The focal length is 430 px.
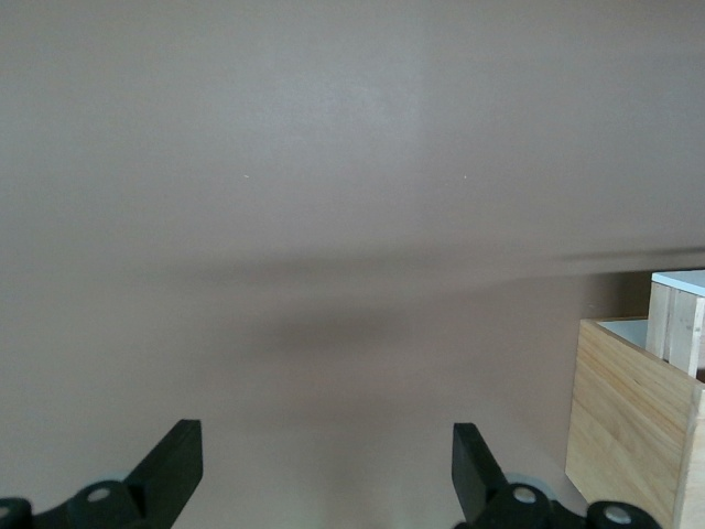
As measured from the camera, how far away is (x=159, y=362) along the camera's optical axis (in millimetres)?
575

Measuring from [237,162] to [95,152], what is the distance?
0.553ft

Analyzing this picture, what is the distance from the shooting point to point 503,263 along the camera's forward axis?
579mm

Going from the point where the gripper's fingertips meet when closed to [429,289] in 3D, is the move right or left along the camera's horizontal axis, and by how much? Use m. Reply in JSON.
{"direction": "right", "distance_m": 0.109}

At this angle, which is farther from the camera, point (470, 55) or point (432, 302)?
point (432, 302)

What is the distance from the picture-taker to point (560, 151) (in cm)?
55.0

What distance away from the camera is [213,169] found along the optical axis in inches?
20.61

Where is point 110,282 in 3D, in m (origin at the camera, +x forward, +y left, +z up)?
(0.546, 0.316, -0.017)

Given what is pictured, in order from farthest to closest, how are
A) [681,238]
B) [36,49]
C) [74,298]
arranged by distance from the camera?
1. [681,238]
2. [74,298]
3. [36,49]

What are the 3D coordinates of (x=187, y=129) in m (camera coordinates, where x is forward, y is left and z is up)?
(0.511, 0.202, 0.168)

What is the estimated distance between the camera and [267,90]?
50.7cm

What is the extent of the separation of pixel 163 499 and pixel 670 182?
0.683 m

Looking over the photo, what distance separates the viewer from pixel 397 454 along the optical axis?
2.078 feet

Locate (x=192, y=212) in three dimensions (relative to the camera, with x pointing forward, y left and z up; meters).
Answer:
(0.534, 0.205, 0.072)

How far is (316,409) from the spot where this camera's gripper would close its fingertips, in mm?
466

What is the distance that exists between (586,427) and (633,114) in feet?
1.416

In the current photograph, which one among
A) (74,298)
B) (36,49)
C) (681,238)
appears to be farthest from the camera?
(681,238)

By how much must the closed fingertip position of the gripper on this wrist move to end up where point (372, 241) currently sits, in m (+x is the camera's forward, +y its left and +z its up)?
(0.394, -0.032, 0.098)

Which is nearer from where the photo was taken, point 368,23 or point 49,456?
point 368,23

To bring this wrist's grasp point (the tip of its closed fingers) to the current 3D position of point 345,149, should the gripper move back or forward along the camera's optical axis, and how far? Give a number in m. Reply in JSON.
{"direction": "forward", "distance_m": 0.365}

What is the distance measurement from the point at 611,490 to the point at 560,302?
0.254m

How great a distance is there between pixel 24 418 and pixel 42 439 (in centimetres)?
3.8

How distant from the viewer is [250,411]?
1.971 feet

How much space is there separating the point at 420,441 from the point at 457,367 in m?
0.127

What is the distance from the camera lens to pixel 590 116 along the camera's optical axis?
543mm

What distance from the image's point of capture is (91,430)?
1.936ft
